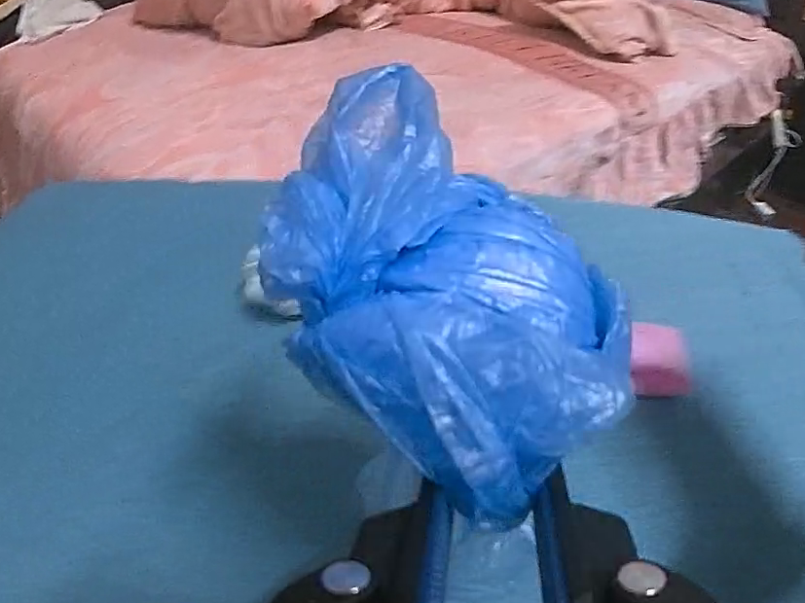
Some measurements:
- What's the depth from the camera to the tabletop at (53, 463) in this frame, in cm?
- 19.7 centimeters
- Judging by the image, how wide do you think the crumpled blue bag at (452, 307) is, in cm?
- 5.5 centimeters
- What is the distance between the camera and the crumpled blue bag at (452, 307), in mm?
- 102 millimeters
